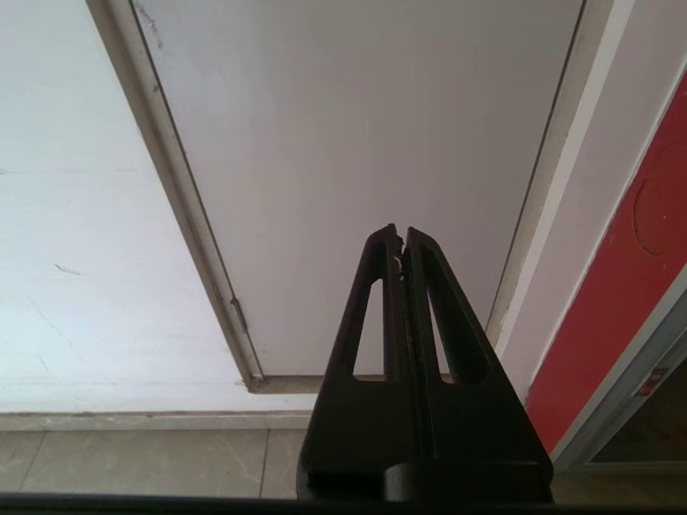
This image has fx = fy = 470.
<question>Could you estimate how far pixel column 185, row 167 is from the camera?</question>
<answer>61.6 cm</answer>
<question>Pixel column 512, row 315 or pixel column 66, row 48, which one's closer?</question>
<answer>Pixel column 66, row 48</answer>
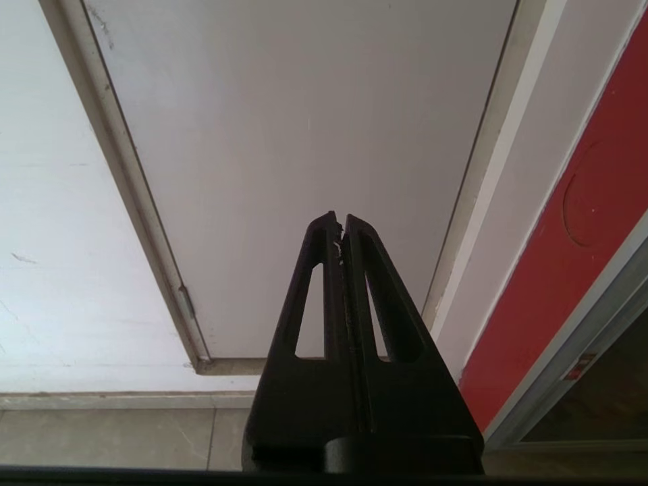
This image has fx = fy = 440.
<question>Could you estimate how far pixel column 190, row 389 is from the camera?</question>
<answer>99.9 cm</answer>
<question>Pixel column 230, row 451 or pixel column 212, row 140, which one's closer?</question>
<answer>Pixel column 212, row 140</answer>
